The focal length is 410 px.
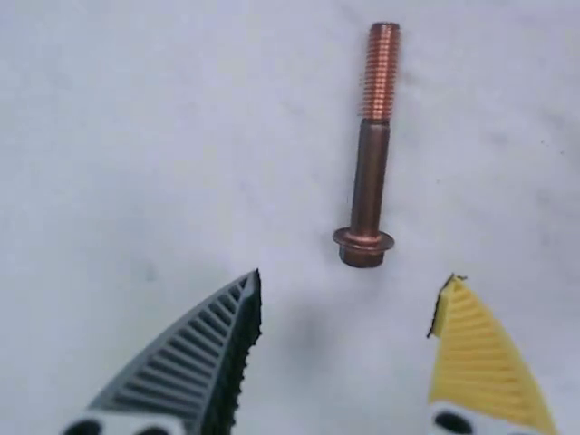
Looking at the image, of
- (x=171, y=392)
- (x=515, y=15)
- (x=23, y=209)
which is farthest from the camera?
(x=23, y=209)

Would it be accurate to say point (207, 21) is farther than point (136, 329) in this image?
No

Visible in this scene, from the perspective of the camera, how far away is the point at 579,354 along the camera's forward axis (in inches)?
6.17

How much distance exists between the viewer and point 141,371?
8.6 cm

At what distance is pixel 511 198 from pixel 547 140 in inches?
0.84

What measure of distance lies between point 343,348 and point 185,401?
10.3 cm

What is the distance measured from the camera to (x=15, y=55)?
5.90 inches

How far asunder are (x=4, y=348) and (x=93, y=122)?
13.8 centimetres

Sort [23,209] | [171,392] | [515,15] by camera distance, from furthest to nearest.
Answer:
[23,209] > [515,15] > [171,392]

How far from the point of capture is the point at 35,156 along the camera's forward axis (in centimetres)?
16.5

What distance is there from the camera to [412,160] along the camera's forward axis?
14.1 cm

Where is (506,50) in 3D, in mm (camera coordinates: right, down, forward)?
(66, -52, 125)

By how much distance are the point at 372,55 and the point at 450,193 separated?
5.4 centimetres

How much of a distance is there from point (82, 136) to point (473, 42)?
0.14 m

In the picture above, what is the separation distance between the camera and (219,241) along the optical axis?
0.539 feet

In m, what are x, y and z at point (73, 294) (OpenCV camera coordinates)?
(-0.100, 0.034, 0.188)

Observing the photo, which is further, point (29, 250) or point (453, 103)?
point (29, 250)

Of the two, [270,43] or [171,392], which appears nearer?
[171,392]

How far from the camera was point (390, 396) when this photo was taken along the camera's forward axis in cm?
17.9

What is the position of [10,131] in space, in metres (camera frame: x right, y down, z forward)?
(-0.111, -0.035, 0.162)

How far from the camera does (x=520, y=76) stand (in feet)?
0.42

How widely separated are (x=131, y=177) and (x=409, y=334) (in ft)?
0.42

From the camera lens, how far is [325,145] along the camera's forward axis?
144 mm
